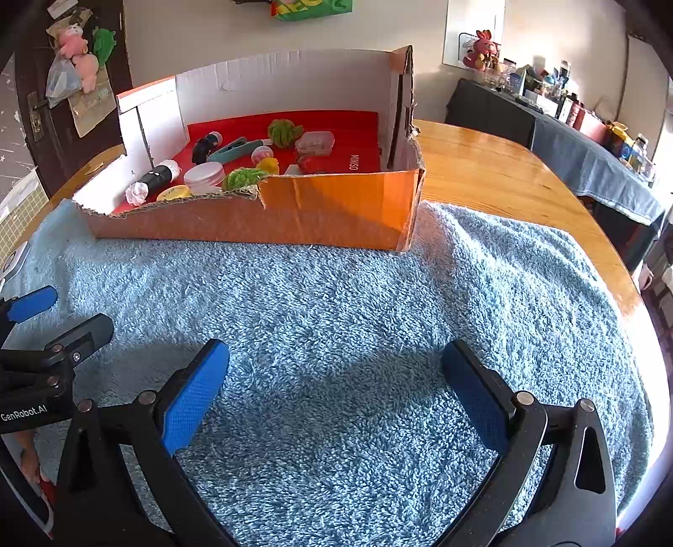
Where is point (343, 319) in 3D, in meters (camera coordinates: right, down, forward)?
(0.004, 0.024, 0.123)

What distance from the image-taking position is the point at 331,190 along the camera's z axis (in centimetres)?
10.7

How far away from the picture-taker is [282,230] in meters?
0.137

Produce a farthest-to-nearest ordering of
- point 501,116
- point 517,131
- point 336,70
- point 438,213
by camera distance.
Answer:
point 501,116 → point 517,131 → point 336,70 → point 438,213

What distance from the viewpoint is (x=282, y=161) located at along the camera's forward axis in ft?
0.767

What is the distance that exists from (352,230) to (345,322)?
0.047 metres

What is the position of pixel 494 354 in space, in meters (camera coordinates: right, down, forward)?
(0.079, 0.042, 0.106)

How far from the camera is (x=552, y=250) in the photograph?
0.489 ft

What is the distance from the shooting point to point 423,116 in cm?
109.2

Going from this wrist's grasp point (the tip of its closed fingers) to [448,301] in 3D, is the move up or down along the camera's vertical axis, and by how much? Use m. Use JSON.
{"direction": "up", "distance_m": 0.020}

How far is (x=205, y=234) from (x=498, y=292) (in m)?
0.179

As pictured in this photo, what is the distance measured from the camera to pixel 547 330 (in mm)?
112

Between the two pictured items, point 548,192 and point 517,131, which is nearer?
point 548,192

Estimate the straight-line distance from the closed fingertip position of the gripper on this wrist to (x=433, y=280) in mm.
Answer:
62

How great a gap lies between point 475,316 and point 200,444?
5.72 inches

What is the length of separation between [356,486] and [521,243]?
18.1 cm

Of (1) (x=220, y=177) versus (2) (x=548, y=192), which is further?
(2) (x=548, y=192)

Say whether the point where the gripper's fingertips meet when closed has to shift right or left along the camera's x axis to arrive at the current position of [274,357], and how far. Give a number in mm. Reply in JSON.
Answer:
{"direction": "left", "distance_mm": 28}

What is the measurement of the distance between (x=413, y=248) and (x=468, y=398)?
0.097 metres

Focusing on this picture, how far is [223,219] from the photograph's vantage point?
0.126 m

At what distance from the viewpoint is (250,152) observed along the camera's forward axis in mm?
251

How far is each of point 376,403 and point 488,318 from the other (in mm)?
74

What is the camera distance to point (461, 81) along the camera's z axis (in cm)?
86.6

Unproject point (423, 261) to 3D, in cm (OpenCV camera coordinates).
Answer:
(5.2, -0.4, 14.7)

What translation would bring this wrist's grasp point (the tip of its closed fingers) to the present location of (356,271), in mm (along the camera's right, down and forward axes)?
(11, -35, 14)

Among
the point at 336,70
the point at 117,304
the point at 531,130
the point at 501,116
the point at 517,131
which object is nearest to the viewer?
the point at 117,304

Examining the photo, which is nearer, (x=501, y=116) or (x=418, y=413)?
(x=418, y=413)
